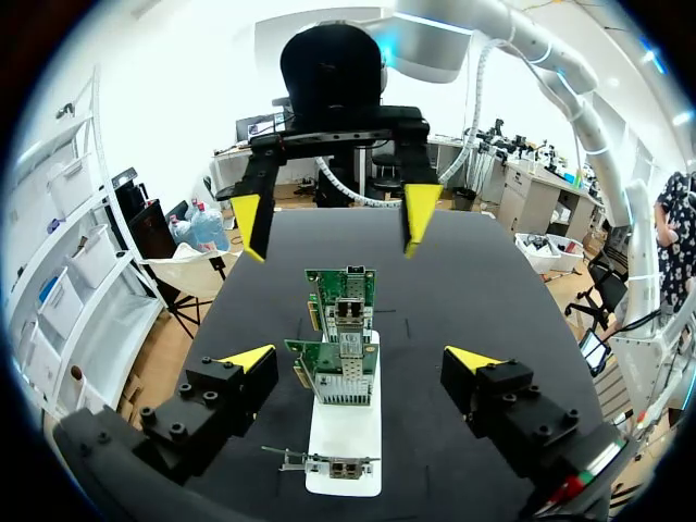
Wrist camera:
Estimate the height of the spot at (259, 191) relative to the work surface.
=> 23.7 cm
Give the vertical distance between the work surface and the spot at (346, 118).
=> 27.8 cm
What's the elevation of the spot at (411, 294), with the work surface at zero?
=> 0.0 cm
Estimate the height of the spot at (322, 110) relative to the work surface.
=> 28.5 cm
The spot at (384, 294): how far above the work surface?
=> 0.0 cm
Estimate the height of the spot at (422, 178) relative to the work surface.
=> 24.2 cm
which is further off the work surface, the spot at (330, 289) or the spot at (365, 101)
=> the spot at (365, 101)
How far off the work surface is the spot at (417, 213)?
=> 22.6 cm
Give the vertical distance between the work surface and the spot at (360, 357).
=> 13.3 cm
